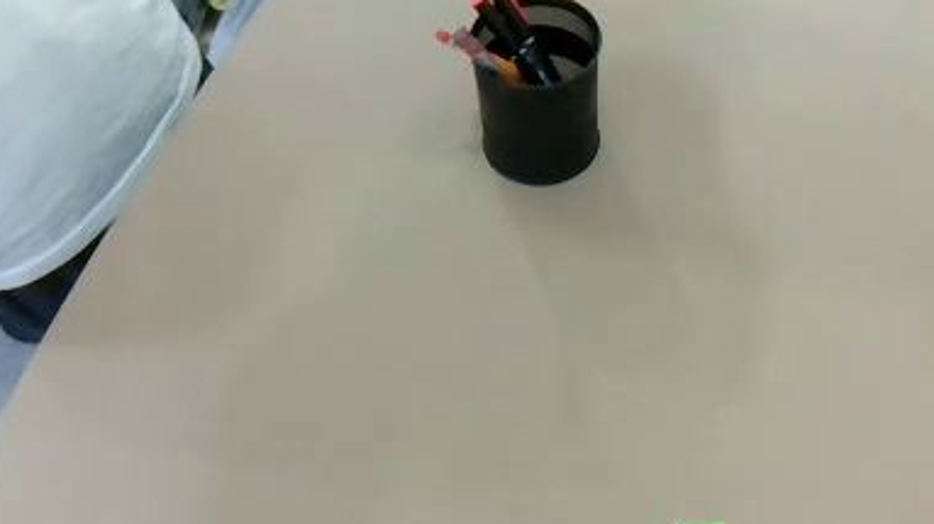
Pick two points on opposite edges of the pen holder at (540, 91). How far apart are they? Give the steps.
Actual size ≈ 7.3 cm
Edge pixels: (478, 87), (595, 90)
Size in pixels = √((595 - 478)² + (90 - 87)²) = 117 px
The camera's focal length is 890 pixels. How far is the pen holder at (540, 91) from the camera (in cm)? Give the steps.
Distance = focal length × actual size / size in pixels = 890 × 7.3 / 117 = 55.5 cm
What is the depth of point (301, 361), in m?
0.559
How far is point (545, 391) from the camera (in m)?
0.524
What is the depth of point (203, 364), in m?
0.570
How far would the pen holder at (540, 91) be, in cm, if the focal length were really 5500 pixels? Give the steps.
Distance = focal length × actual size / size in pixels = 5500 × 7.3 / 117 = 343.2 cm
